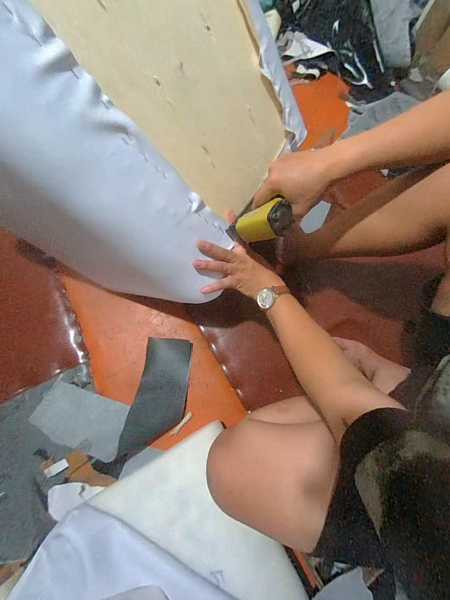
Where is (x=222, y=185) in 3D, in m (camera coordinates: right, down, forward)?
(-0.005, -0.212, 0.448)

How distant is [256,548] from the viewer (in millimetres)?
429

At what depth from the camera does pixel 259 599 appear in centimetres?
38.0

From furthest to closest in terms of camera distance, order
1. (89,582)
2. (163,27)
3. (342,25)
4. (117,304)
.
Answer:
(342,25) > (117,304) > (89,582) > (163,27)

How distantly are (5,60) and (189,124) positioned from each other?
0.223 m

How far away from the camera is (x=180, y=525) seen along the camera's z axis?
16.27 inches

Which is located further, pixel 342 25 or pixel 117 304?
pixel 342 25

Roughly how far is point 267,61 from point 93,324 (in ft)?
2.296

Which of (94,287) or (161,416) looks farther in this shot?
(94,287)

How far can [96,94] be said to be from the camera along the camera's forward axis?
29.5cm

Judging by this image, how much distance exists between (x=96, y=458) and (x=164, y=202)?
534 mm

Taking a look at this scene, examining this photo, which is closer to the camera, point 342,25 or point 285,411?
point 285,411

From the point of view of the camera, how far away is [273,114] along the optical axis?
512mm

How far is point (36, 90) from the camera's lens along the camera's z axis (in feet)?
0.854

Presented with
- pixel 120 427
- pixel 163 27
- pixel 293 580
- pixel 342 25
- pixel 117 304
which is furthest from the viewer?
pixel 342 25

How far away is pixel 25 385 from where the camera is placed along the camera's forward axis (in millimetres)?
580

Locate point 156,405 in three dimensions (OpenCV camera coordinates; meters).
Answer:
(-0.156, 0.242, 0.550)

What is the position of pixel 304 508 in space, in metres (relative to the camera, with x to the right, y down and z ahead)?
(0.107, 0.281, 0.324)

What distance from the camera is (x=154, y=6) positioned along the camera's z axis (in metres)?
0.330

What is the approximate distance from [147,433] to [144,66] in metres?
0.652

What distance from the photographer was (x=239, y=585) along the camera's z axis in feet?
1.268

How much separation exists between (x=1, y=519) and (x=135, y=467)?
0.280m

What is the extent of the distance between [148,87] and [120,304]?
0.458 m
